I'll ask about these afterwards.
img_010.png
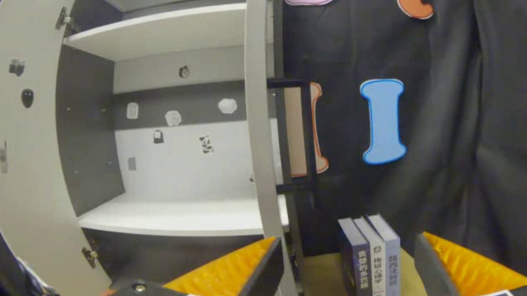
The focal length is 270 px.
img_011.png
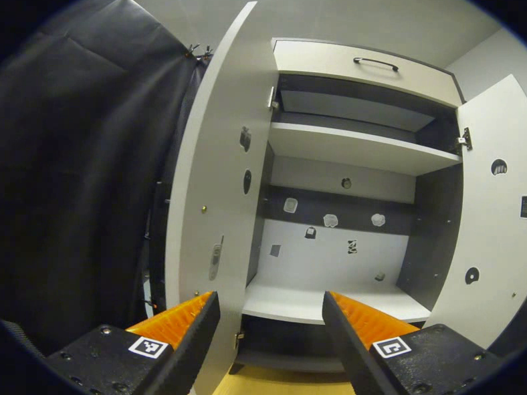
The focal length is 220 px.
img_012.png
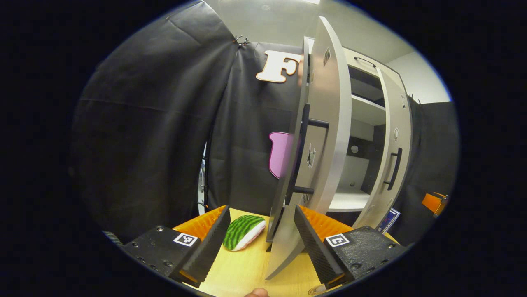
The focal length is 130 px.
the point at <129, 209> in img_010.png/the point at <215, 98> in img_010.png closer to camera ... the point at <129, 209> in img_010.png
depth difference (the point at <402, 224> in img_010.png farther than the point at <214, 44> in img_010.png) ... 21.9 centimeters
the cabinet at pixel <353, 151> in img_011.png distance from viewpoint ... 50.2 centimeters
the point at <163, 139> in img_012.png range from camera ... 39.2 centimeters
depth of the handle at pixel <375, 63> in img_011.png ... 36.4 centimeters
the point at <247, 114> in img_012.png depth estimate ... 71.9 centimeters
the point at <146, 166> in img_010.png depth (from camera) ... 76.0 centimeters
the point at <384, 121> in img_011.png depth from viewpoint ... 57.4 centimeters
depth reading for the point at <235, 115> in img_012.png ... 71.9 centimeters
